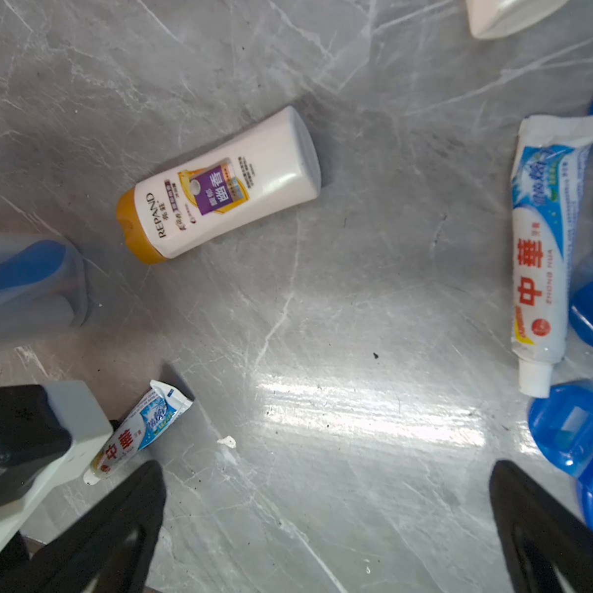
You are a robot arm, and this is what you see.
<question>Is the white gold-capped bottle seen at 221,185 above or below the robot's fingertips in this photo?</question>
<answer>above</answer>
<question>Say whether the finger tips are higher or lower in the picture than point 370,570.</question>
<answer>higher</answer>
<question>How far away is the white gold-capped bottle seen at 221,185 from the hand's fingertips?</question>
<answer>roughly 5.0 in</answer>
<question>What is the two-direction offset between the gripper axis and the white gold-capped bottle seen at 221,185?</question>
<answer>2.0 in to the left; 2.3 in up</answer>
